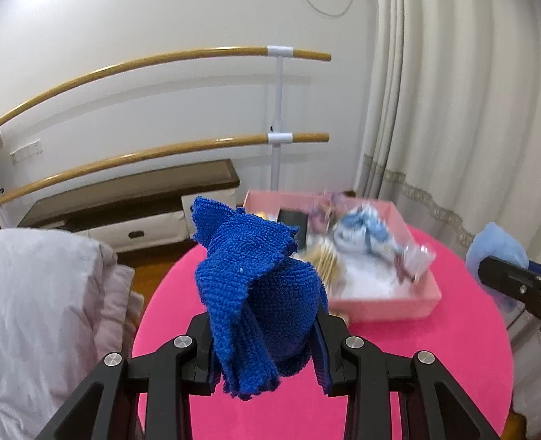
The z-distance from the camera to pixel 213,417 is 7.9 in.
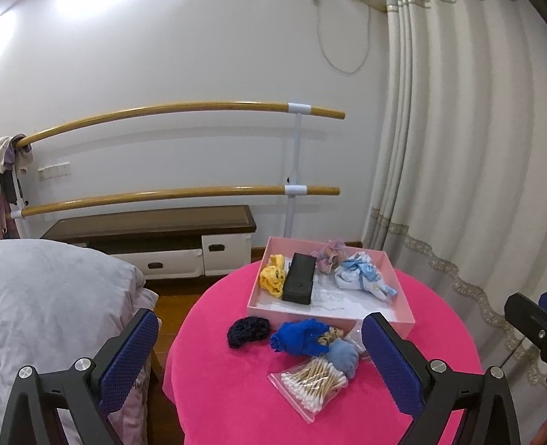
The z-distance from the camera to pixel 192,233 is 54.4 in.
